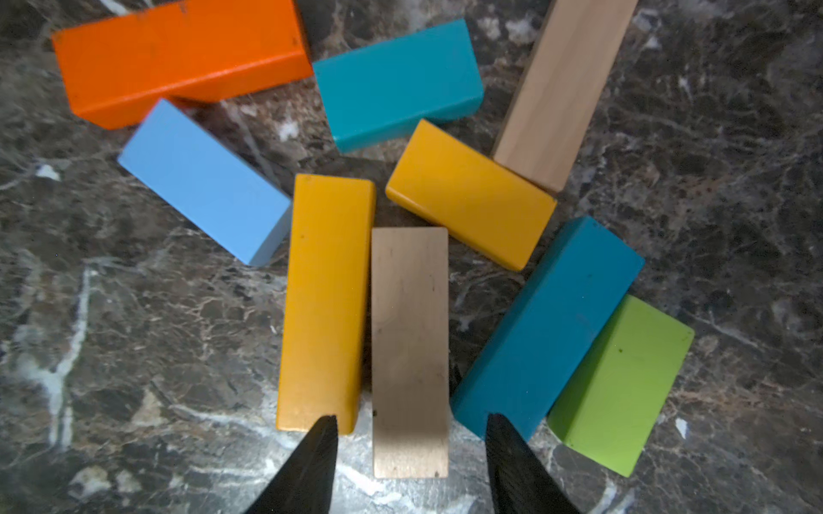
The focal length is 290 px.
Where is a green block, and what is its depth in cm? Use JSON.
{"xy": [607, 407], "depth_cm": 11.2}
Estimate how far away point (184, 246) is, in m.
0.122
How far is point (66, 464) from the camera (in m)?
0.120
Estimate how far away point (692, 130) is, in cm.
12.8
